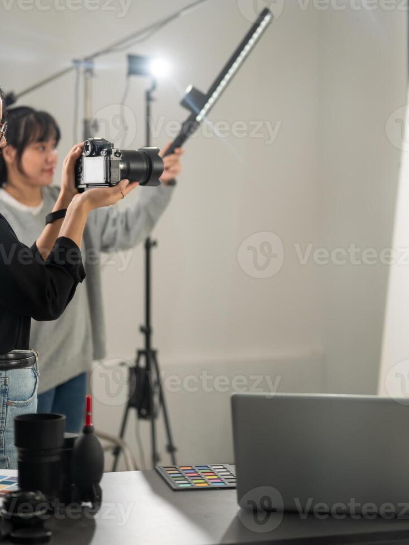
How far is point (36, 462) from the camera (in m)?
1.299
